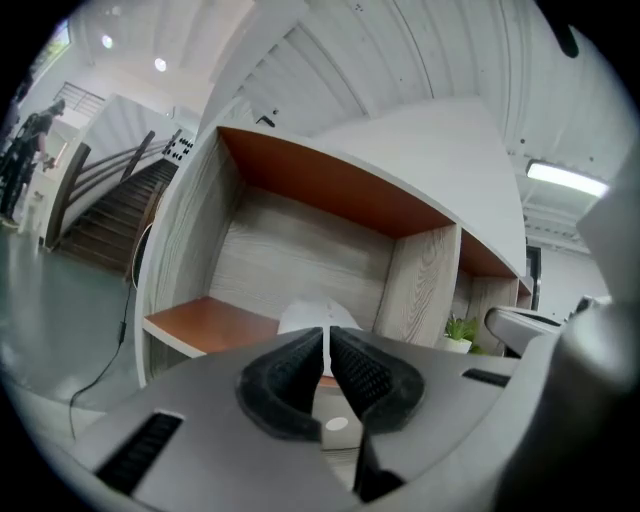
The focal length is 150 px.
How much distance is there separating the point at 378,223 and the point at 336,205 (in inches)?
3.00

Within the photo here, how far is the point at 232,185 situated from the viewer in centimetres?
19.1

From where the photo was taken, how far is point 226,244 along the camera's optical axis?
0.224 meters

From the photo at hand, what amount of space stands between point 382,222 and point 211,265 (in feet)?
0.913

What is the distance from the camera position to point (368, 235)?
26.9 centimetres

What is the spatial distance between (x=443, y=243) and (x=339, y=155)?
0.166 metres

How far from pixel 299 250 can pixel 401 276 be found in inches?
6.88

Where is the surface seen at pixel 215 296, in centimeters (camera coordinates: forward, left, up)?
(21.3, 17.5, -7.0)

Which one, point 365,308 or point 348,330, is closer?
point 348,330

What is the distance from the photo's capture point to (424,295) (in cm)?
17.3

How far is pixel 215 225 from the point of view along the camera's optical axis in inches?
7.27

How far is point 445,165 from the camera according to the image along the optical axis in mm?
663

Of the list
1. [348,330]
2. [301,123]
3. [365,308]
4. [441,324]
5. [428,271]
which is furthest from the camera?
[301,123]

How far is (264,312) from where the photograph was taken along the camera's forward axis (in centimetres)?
22.6

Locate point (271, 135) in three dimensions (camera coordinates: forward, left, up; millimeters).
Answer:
(117, 48, 112)

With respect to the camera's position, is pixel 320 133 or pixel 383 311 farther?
pixel 320 133

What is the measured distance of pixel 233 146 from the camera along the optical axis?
0.139 meters
